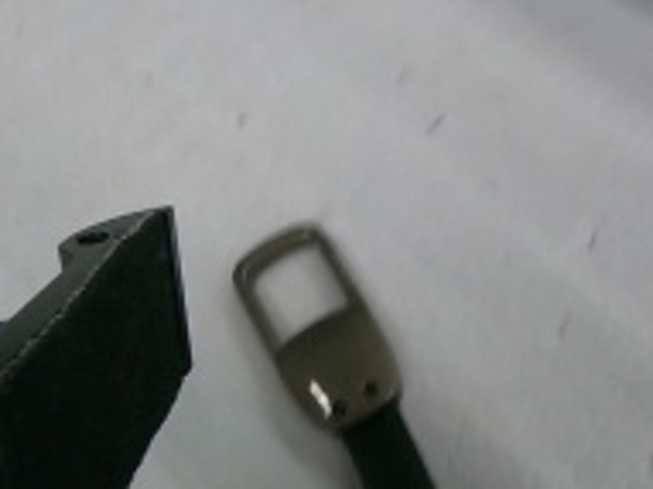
- point [278, 59] to point [254, 312] straight line (millimeters): 63
- distance from camera to point [312, 124] (millimeters): 168
- depth to point [374, 449] (millimeters): 129
- camera-to-point [254, 312] distance (millimeters): 150
- closer to camera (point [278, 59] vs point [647, 186]): point [647, 186]
